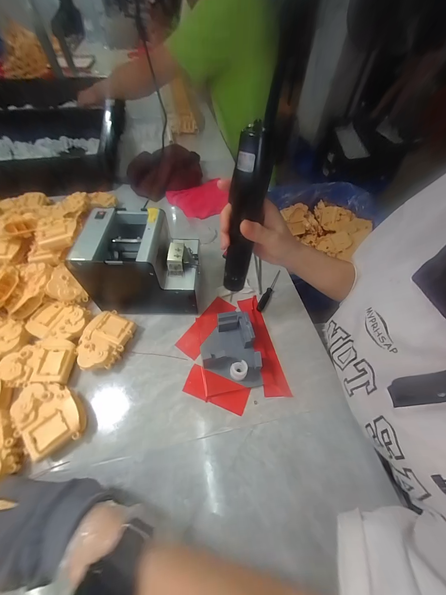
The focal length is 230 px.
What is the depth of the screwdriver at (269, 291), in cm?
46.8
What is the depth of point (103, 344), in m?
0.368
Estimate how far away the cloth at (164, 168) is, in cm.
66.5
